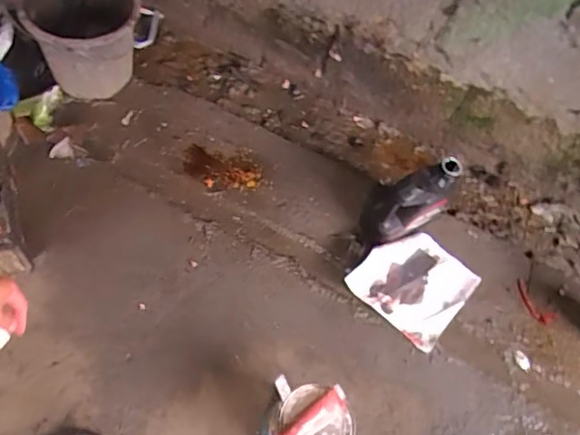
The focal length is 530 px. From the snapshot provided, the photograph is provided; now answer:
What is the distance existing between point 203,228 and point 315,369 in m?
0.472

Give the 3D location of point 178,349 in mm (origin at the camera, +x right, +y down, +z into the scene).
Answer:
(-276, 324, 1286)

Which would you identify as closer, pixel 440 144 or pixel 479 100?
pixel 479 100

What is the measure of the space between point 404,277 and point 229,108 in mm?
718

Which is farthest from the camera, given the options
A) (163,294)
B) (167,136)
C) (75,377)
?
(167,136)

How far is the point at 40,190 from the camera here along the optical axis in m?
1.408

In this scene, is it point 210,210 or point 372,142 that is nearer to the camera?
point 210,210

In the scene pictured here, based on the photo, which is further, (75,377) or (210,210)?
(210,210)

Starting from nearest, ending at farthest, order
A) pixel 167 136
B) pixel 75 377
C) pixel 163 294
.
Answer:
pixel 75 377
pixel 163 294
pixel 167 136

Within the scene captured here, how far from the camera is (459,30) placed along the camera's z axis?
4.142 feet

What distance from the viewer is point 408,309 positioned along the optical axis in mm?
1416

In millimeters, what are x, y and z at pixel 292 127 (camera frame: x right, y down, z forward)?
(5, -279, 1648)

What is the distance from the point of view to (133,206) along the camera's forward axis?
1427mm

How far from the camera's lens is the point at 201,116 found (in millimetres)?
1579

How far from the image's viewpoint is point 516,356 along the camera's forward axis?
1.388 m

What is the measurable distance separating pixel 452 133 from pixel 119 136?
0.969 m

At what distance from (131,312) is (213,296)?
208mm

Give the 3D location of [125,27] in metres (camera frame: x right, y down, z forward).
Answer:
(-0.438, -0.505, 1.381)

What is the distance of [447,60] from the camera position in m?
1.371

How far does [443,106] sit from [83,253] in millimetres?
1048

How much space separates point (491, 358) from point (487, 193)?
492mm

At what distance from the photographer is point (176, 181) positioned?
146.7 cm

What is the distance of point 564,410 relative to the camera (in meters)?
1.349
